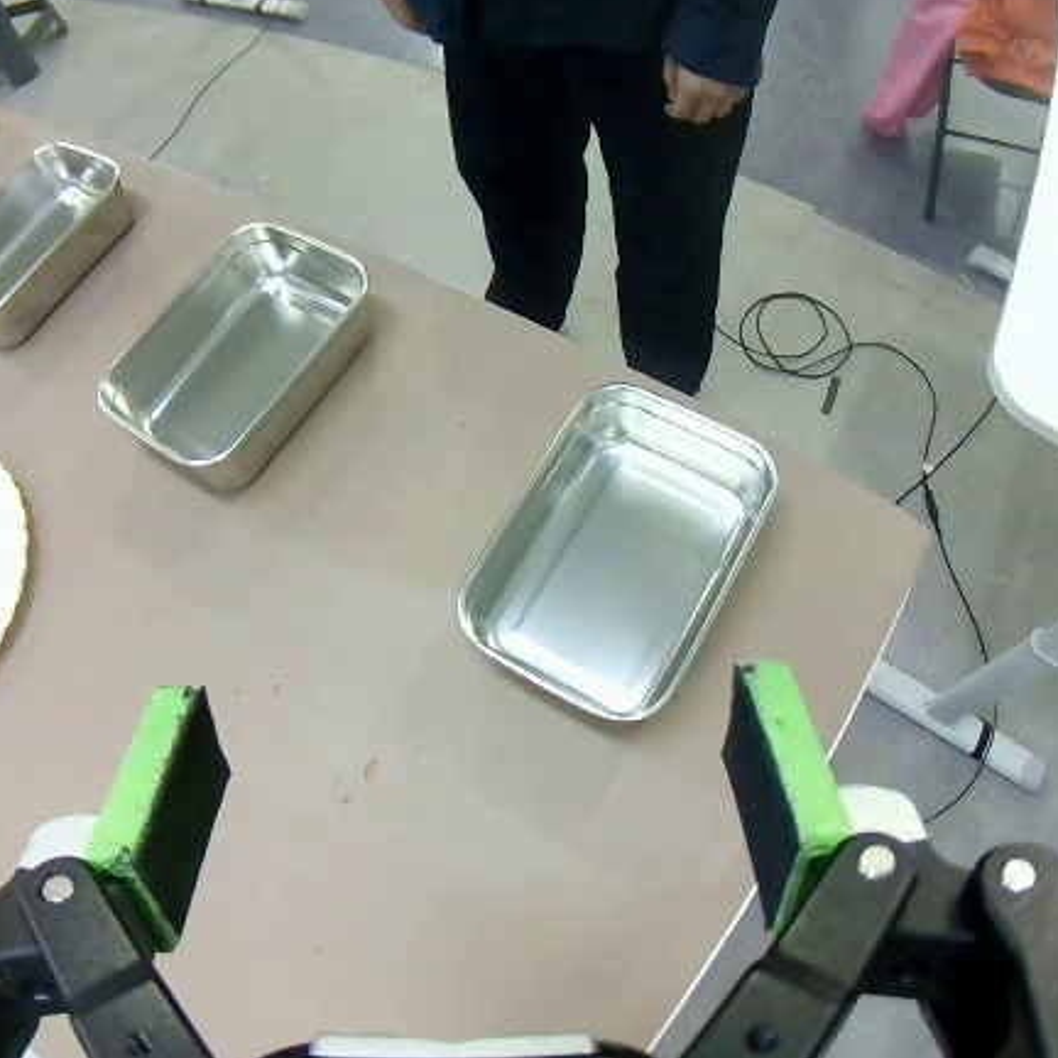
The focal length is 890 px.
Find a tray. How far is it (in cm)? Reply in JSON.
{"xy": [596, 593], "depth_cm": 52.2}
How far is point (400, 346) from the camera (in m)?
0.618
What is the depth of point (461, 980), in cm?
43.6
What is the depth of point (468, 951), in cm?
44.4
